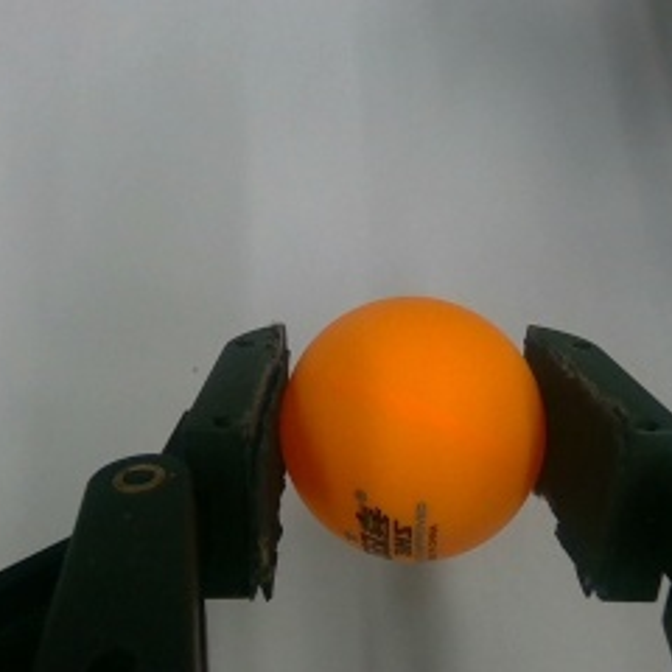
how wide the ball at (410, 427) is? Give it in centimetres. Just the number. 3.4
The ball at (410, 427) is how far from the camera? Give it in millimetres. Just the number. 71
